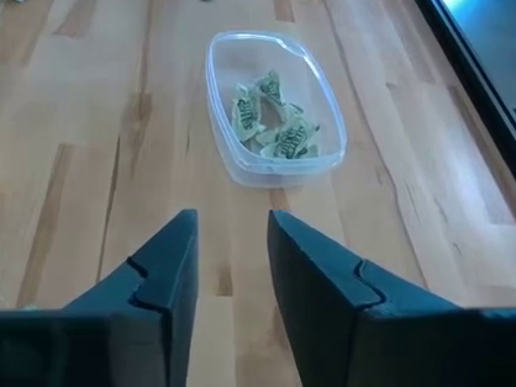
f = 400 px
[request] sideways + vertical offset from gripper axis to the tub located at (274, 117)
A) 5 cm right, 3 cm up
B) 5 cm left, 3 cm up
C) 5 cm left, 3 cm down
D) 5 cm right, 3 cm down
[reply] D)
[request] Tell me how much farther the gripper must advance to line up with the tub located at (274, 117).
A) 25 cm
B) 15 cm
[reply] A)
